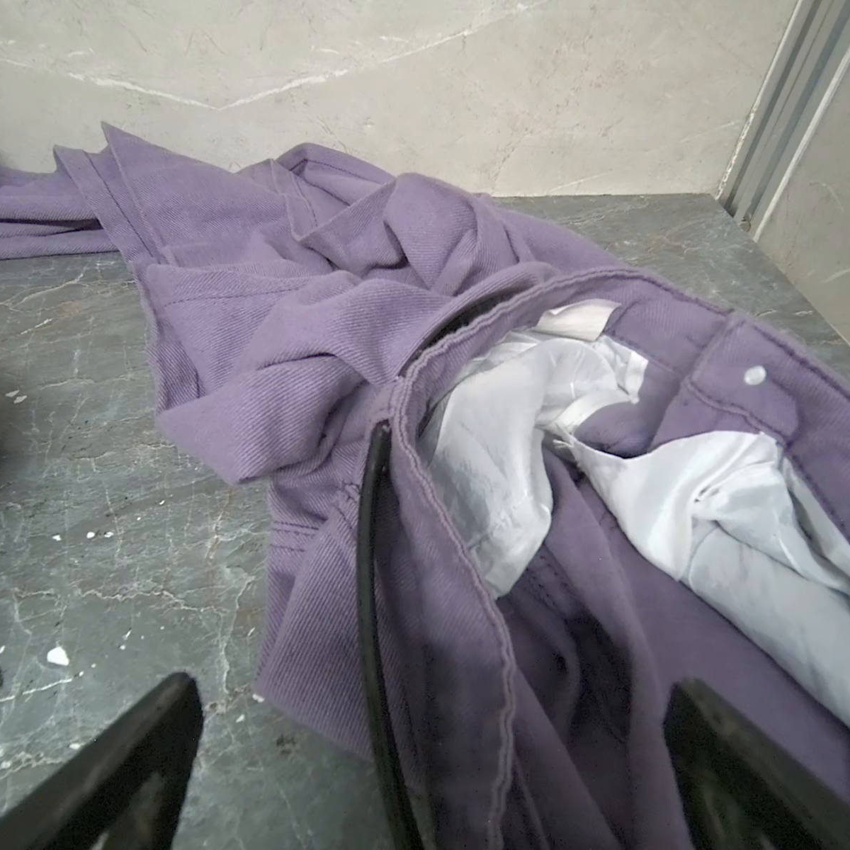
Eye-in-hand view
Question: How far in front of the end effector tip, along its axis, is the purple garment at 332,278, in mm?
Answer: approximately 149 mm

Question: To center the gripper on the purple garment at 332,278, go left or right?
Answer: left

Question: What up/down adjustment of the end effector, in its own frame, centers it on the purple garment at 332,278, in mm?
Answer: up: 49 mm

